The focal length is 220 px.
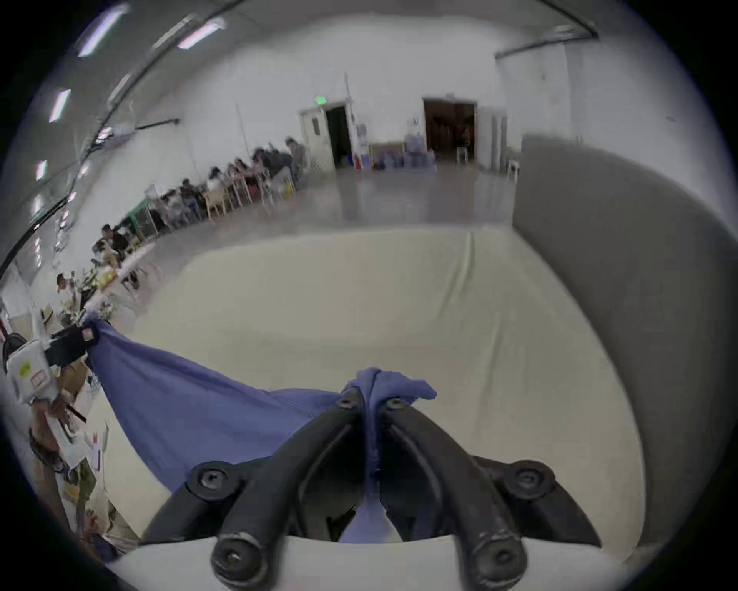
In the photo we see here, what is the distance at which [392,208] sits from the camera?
2.882 metres

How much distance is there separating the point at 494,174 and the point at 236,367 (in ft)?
21.050

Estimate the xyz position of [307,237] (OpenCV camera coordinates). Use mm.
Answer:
(-324, -308, 1094)

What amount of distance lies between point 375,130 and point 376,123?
0.202 meters

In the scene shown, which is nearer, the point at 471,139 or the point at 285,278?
the point at 285,278

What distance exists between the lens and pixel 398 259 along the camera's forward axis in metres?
0.827

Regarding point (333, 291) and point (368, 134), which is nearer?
point (333, 291)

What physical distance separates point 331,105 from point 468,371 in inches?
278.44

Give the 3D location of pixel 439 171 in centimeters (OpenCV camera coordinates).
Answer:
(175.2, -308.9, 471.6)

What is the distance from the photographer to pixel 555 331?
1.550ft

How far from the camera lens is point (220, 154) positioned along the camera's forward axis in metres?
5.253

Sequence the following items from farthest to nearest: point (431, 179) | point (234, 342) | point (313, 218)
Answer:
point (431, 179) → point (313, 218) → point (234, 342)

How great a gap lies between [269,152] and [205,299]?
4.233m

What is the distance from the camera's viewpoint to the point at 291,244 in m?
1.050

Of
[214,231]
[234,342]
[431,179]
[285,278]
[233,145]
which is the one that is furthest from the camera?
[233,145]

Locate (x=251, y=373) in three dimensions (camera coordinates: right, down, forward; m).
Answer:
(-0.317, 0.207, 0.511)

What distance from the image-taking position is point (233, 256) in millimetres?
1084

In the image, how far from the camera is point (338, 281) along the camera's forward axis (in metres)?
0.767

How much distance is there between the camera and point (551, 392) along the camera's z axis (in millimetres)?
356

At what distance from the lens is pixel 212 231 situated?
3430 millimetres

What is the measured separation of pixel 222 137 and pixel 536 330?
8684mm

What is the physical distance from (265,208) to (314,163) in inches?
119.76

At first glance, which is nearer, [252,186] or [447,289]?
[447,289]
